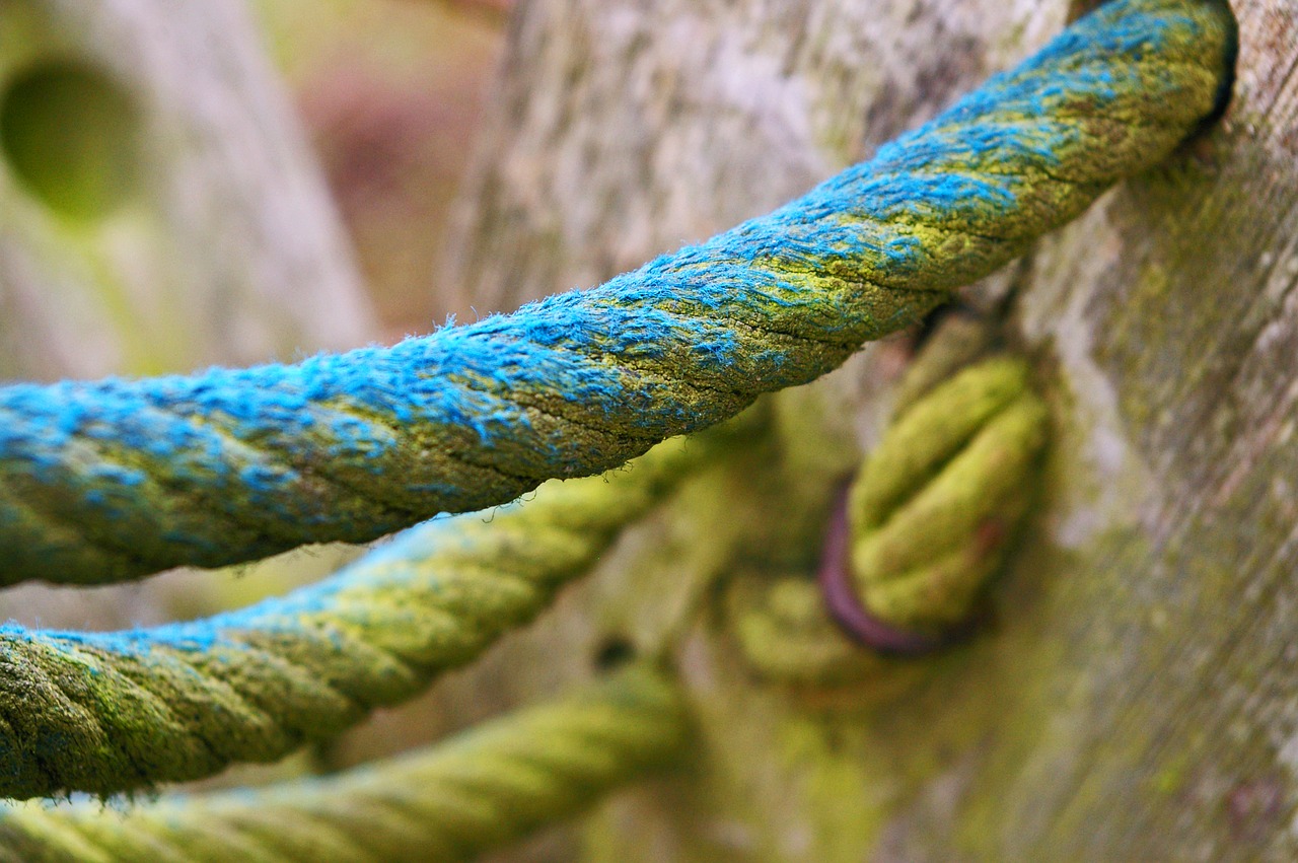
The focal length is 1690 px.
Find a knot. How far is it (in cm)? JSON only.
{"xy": [937, 508], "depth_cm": 25.8}
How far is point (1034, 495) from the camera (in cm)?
26.4
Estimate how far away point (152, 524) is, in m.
0.178
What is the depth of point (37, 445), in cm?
17.4
